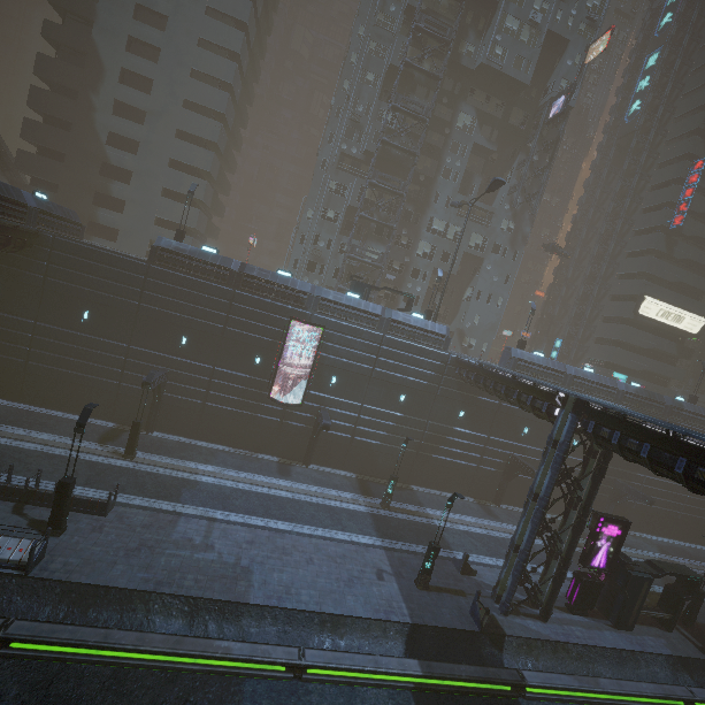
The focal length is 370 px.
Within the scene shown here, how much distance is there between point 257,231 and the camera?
7026 cm

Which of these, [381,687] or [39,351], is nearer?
[381,687]

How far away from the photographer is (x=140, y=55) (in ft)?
120

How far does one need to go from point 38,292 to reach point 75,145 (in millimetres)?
20318

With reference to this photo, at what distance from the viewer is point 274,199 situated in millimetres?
70570

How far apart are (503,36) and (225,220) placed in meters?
48.8

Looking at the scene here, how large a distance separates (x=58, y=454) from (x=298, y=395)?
49.8 feet

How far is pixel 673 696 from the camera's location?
17612 mm

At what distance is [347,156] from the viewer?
41.5 metres

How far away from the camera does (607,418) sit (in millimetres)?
16176

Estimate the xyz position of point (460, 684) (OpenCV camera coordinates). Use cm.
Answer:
(456, 1401, 1546)

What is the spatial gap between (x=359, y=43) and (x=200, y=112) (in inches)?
782

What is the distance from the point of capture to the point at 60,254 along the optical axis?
24982 mm

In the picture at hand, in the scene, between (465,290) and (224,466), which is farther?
(465,290)

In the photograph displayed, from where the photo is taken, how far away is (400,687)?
14690 mm

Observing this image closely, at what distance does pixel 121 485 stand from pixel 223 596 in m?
9.39

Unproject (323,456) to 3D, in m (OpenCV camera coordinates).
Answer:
(-2.38, 8.60, 30.52)

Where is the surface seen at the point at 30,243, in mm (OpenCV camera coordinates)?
(-21191, -7177, 24334)

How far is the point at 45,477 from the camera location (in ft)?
62.9

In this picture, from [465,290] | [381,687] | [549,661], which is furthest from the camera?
[465,290]

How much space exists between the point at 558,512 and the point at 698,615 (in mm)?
11456

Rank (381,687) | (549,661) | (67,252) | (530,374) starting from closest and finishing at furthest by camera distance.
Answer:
(381,687), (549,661), (67,252), (530,374)

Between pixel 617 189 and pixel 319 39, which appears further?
pixel 319 39
